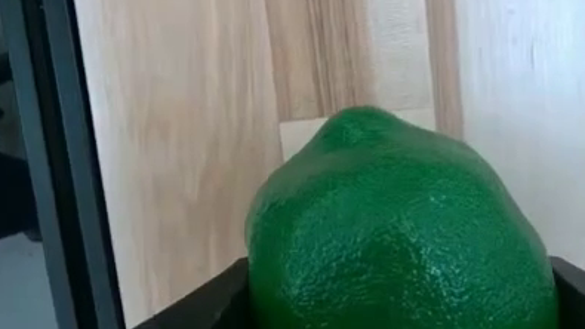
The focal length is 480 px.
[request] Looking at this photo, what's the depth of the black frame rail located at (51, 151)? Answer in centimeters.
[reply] 14.1 cm
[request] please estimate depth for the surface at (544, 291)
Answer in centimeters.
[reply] 7.7 cm
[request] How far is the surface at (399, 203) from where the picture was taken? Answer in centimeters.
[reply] 7.8 cm
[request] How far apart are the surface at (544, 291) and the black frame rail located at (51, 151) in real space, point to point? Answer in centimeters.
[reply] 12.9 cm
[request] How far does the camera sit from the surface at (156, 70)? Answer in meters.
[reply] 0.136 m
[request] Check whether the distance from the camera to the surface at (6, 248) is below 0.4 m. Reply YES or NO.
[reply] NO
